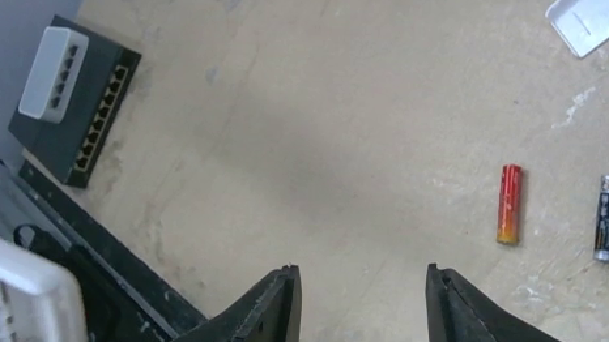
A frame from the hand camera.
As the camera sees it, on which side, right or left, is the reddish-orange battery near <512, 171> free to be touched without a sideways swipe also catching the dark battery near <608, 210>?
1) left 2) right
1) left
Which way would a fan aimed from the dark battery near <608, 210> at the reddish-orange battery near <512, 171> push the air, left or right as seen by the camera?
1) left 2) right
1) left
